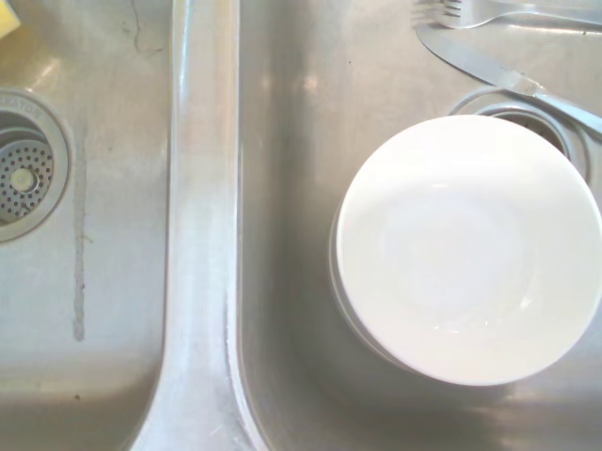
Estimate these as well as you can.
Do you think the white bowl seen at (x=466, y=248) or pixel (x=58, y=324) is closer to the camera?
white bowl seen at (x=466, y=248)

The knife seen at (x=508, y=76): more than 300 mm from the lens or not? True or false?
True

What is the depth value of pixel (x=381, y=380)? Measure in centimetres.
39.3

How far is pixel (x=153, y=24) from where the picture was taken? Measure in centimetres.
42.2

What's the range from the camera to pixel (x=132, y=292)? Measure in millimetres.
406

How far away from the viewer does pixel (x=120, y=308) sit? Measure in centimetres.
40.5

